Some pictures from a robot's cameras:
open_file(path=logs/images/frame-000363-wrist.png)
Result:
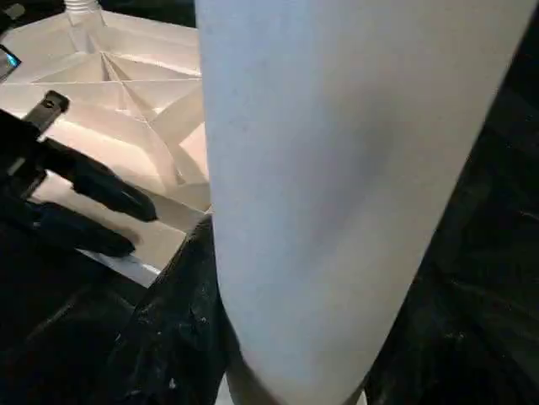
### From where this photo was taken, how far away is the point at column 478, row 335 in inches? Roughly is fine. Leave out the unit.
2

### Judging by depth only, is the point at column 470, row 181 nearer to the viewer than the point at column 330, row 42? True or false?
false

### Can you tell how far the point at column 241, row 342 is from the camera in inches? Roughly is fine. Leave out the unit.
3

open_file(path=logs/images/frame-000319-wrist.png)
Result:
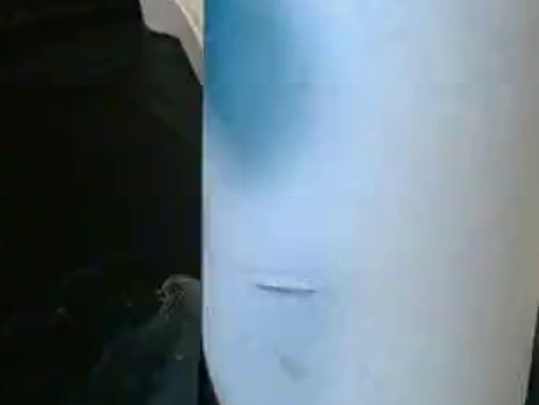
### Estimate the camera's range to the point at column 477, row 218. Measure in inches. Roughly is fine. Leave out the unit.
3

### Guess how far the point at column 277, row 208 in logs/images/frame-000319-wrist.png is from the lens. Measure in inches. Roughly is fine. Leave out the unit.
3

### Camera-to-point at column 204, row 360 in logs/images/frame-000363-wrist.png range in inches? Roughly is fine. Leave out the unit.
3

